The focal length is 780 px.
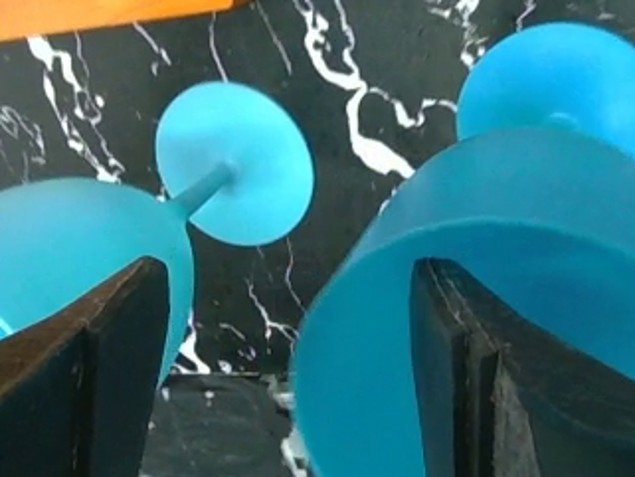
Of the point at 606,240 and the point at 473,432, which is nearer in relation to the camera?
the point at 473,432

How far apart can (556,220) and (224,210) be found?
0.765 ft

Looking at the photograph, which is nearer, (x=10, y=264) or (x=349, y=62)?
(x=10, y=264)

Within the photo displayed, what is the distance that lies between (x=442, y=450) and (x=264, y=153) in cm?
23.0

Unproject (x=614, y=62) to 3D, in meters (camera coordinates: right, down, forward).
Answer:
(0.101, -0.060, 0.259)

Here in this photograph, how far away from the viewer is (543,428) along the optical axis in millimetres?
68

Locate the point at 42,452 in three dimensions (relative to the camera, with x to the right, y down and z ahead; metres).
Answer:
(-0.026, 0.020, 0.076)

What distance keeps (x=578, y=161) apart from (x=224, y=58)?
191 mm

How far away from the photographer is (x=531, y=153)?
159 mm

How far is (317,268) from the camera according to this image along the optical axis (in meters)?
0.344

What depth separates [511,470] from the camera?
7.3 centimetres

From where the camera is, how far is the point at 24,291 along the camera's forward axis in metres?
0.185

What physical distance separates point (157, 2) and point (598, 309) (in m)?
0.217

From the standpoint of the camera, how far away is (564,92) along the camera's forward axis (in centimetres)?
26.8

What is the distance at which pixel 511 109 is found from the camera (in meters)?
0.278

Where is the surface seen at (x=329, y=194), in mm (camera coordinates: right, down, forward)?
(5, -18, 325)

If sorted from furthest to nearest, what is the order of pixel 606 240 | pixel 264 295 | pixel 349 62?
pixel 264 295, pixel 349 62, pixel 606 240

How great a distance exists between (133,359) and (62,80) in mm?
265

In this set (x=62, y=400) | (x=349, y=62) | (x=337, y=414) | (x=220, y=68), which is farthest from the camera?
(x=220, y=68)

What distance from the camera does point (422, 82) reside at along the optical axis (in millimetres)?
289

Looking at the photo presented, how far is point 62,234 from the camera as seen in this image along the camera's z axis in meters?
0.204

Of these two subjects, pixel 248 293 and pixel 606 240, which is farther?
pixel 248 293

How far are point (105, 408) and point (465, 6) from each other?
216mm
